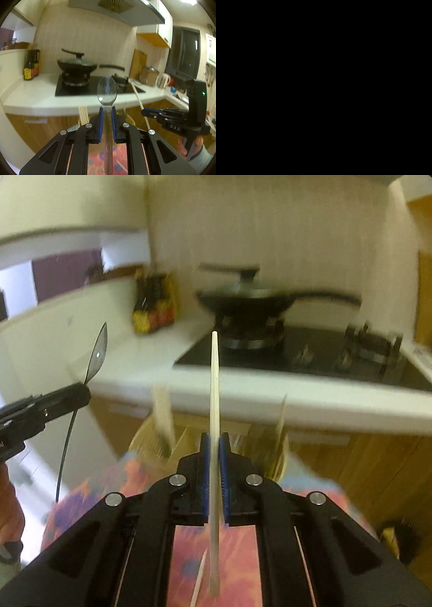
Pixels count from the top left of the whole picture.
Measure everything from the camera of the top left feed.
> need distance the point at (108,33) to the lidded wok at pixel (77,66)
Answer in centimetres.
~65.3 cm
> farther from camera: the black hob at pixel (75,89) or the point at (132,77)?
the point at (132,77)
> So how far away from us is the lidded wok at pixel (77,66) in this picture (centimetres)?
~45.2 cm
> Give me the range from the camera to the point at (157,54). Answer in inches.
~47.5 in
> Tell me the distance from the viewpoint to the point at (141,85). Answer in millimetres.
~951 mm
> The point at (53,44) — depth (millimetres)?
~600 mm
